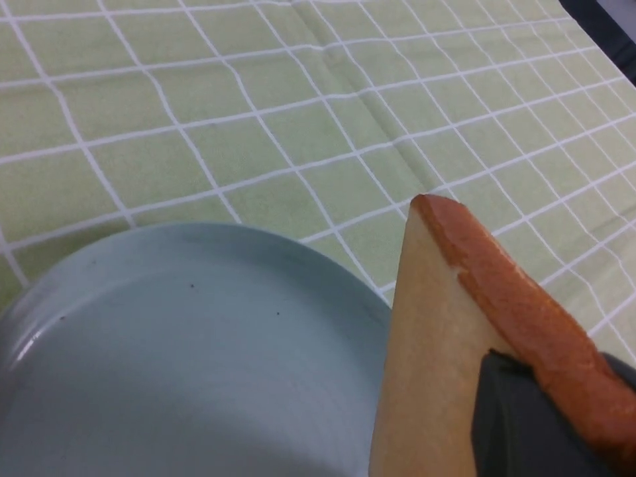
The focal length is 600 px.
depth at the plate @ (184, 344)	229mm
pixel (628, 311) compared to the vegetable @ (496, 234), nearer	can't see any vegetable
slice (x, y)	(442, 331)
